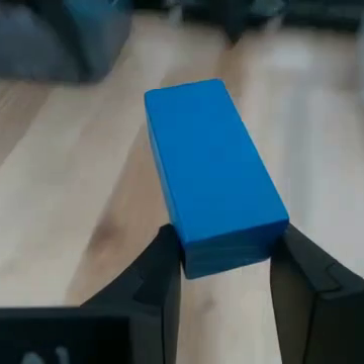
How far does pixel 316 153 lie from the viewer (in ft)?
0.751

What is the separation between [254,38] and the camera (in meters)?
0.317

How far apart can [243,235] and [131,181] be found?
0.139m

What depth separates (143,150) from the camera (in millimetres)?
235

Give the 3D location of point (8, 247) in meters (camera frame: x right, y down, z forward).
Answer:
(-0.102, 0.038, 0.192)

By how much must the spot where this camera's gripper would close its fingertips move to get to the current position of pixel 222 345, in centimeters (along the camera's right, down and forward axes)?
(0.9, 6.0, 4.9)

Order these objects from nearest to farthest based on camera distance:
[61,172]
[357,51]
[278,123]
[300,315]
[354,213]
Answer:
[300,315] → [354,213] → [61,172] → [278,123] → [357,51]

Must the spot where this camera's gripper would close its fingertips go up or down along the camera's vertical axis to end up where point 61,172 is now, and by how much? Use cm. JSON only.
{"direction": "up", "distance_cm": 2.6}

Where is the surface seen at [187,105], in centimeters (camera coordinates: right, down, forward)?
(0.2, -2.7, 11.7)

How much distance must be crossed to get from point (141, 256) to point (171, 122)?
0.051 meters

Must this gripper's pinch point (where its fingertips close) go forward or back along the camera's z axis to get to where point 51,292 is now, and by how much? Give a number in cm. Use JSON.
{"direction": "forward", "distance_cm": 6.7}

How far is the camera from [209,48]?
0.308 m

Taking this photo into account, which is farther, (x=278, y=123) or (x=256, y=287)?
(x=278, y=123)

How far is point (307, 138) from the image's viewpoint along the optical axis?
0.237m

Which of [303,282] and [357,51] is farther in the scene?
[357,51]

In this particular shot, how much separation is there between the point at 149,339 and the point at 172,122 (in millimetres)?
77

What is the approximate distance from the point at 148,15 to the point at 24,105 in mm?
167

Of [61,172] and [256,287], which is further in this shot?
[61,172]

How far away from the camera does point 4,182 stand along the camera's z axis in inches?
8.69

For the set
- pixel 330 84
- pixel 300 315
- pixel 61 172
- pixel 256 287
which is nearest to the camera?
pixel 300 315

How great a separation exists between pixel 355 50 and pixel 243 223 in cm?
28.9

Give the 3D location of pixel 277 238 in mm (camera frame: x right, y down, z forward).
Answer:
(27, 16, 93)

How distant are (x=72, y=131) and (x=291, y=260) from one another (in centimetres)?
20.9

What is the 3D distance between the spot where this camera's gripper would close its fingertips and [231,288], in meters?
0.077

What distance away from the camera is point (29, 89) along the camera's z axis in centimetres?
28.0

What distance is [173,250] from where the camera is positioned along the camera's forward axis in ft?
0.278

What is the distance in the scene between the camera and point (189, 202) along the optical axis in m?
0.094
